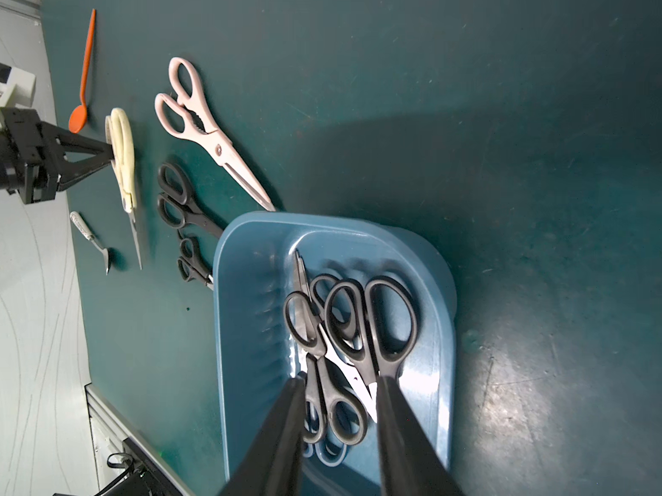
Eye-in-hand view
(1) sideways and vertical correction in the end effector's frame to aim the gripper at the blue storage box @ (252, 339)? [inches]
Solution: It's 2.5 inches left and 3.6 inches down.
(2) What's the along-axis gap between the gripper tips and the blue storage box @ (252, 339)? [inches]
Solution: 4.6 inches along the approach axis.
